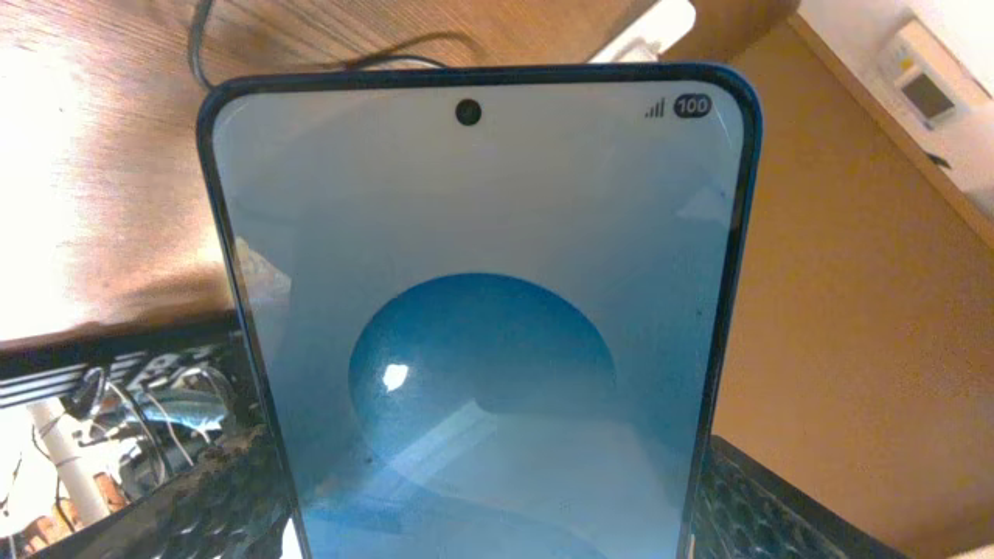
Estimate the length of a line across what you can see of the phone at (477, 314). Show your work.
Real size: about 7.5 cm
Edges: (241, 318), (730, 310)
Size in the image = sqrt((730 - 241)^2 + (318 - 310)^2) = 489 px
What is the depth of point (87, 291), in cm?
35.4
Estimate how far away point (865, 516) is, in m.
0.771
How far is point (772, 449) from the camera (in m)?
0.817
